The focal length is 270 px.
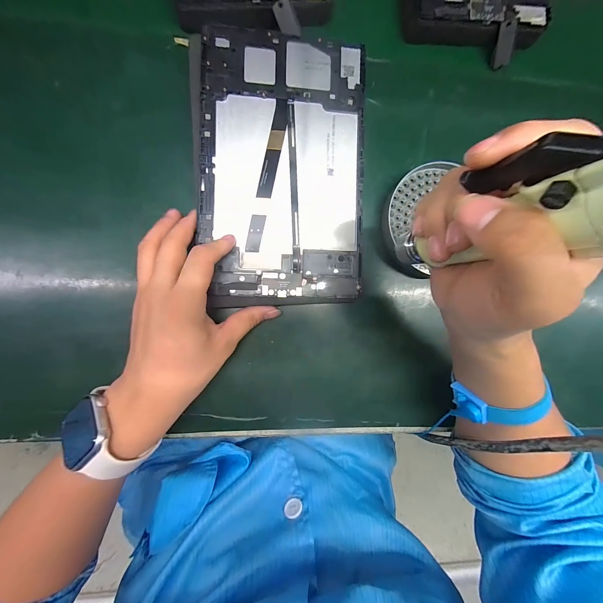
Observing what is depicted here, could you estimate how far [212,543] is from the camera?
278mm

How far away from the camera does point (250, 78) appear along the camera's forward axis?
0.245 metres

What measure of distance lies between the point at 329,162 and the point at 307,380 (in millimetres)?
216

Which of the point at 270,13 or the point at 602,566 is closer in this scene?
the point at 602,566

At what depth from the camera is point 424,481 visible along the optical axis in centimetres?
48.7

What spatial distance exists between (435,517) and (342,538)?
0.282 metres

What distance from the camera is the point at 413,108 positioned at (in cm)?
28.5

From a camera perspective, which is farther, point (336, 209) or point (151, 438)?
point (336, 209)

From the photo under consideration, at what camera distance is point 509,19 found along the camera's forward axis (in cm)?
27.9

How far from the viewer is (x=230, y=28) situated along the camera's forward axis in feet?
0.800

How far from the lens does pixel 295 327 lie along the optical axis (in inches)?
11.11

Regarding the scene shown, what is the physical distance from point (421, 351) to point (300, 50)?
12.51 inches

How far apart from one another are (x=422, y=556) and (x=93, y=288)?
441 millimetres

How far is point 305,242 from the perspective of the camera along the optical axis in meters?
0.252

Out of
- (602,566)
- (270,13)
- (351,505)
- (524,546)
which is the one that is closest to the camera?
(602,566)

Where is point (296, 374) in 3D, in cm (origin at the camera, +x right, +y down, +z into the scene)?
(-0.5, 7.5, 28.1)

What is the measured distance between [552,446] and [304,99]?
32.4 cm

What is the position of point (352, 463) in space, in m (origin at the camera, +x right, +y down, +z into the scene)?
(0.073, 0.233, 0.390)

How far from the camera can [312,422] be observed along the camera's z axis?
0.278 metres

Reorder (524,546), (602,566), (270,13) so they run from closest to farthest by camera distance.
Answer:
(602,566), (524,546), (270,13)

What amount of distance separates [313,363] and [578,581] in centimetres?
24.7

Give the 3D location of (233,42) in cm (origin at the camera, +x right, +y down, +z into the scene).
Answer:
(-6.1, -23.1, 24.2)
